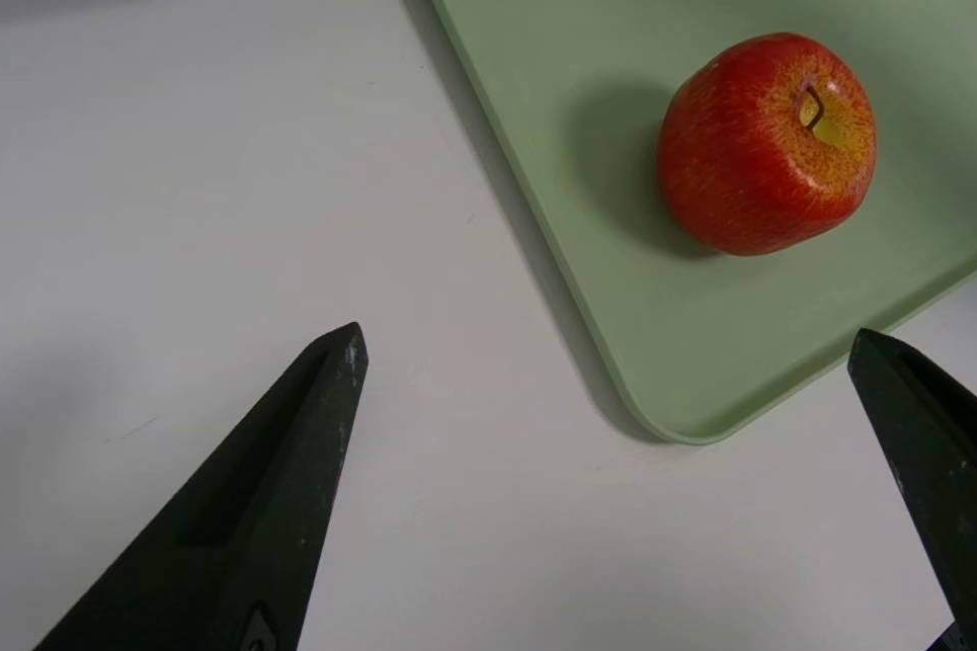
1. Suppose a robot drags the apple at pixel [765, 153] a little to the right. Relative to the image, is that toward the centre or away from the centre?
away from the centre
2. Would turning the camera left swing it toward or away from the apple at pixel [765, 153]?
away from
